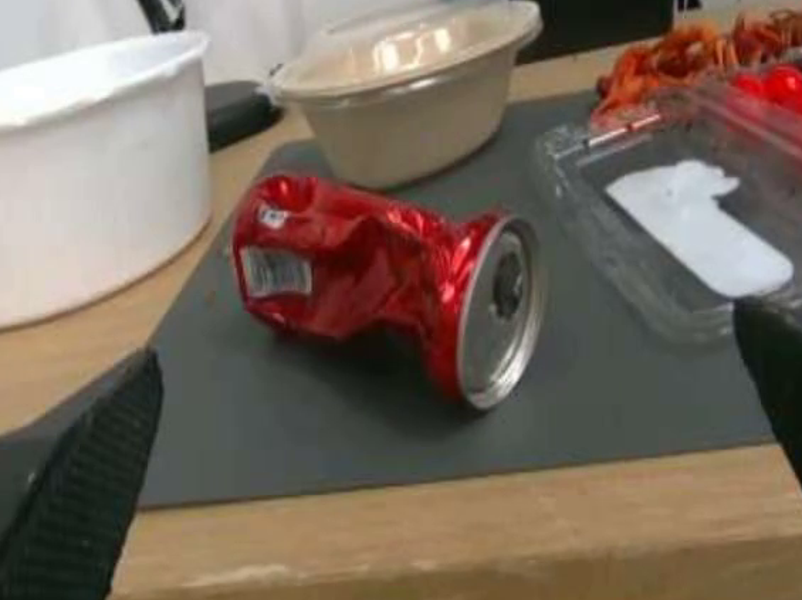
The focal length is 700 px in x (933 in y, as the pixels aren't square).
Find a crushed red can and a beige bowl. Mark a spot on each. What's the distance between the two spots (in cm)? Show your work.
Crushed red can: at (337, 260), depth ≈ 26.8 cm
Beige bowl: at (402, 90), depth ≈ 39.3 cm
Gap across the image ≈ 8.1 cm
Depth gap = 39.3 - 26.8 = 12.5 cm
Distance = √(gap across the image² + depth gap²) = √(8.1² + 12.5²) = 14.9 cm
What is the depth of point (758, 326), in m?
0.110
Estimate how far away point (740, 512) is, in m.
0.183
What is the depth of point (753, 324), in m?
0.112
